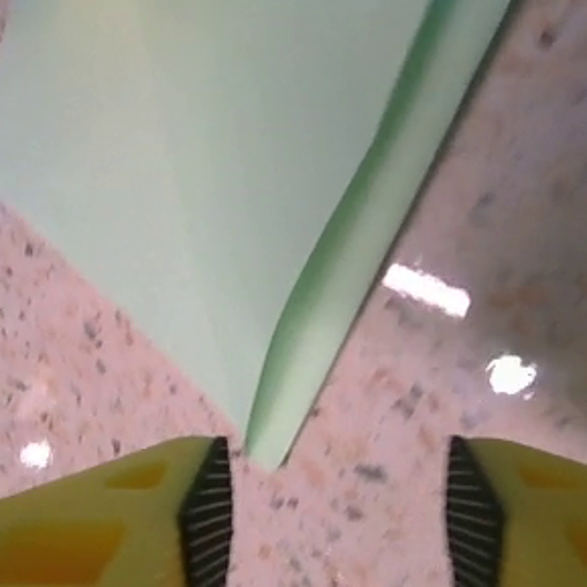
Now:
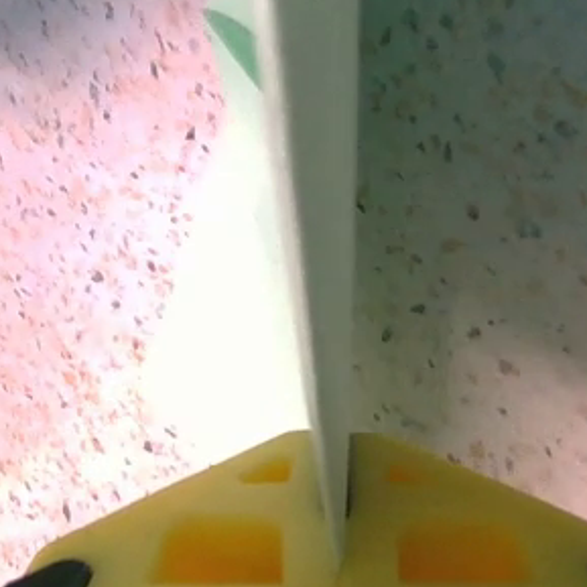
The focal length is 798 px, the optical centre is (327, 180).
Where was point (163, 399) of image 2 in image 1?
[42, 192]
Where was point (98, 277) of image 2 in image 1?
out of view
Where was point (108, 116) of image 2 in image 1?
out of view
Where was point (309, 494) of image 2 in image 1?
on the gripper
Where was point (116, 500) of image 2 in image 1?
[0, 318]
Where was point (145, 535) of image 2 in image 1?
on the gripper
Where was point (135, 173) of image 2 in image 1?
out of view
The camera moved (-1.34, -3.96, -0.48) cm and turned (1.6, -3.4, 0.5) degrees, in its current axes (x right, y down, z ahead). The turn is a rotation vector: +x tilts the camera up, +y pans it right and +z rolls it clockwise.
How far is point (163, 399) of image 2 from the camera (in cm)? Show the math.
In image 1: (42, 192)
Lens distortion: small
With the camera's turn undone = (42, 192) rotated by (-1.6, 3.4, -0.5) degrees = (94, 216)
Parallax in y = 216 - 399 = -183 px
Pixels from centre = 216 - 180 = 36 px
Depth = (focal length × move down - pixels from centre × move ahead) / parallax = (798 × (-3.96) - 36 × (-0.48)) / (-183) = (-3160.08 - (-17.28)) / (-183) = -3142.8 / (-183) = 17.2 cm
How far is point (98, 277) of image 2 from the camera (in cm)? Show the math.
In image 1: out of view, so can't triangulate
Depth by eye ≈ 17.9 cm
